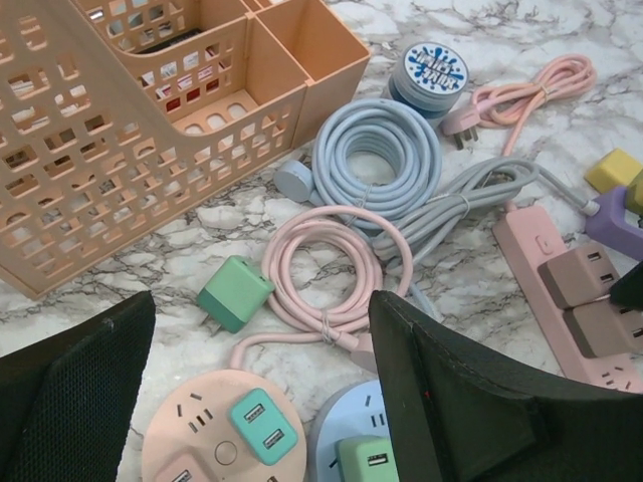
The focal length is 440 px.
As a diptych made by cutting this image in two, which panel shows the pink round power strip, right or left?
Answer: left
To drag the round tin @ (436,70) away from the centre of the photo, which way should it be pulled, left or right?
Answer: right
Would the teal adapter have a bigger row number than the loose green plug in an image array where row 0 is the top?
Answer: yes
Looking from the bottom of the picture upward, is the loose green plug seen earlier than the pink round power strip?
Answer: no
